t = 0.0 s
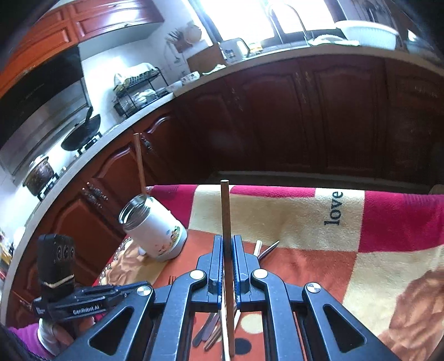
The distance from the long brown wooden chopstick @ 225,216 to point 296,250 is 17.8cm.
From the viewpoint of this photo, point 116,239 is 79.8cm away.
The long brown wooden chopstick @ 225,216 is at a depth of 12.2cm.
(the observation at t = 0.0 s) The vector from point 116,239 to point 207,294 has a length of 95.2cm.
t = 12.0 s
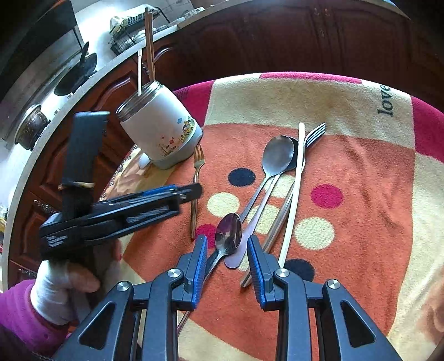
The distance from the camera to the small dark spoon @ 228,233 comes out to 15.6cm.
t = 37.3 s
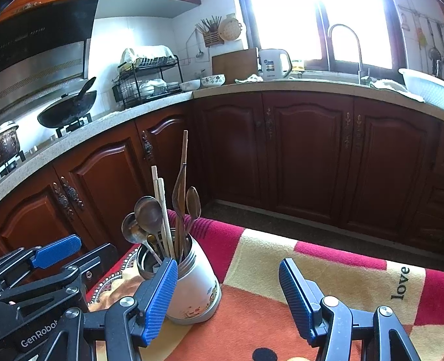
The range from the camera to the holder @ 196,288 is 22.2cm.
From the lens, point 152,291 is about 8.0cm away.
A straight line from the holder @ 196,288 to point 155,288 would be 16.4cm long.
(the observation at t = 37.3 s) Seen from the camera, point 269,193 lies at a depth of 110.9cm.
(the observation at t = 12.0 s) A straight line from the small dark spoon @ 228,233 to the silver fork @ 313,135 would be 15.1cm long.
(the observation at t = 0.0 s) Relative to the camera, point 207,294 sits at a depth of 7.3cm.
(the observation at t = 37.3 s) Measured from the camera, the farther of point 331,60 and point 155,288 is point 331,60.
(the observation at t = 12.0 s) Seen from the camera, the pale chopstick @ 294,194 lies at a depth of 15.6cm.
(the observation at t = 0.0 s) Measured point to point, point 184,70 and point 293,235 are 175.6cm apart.
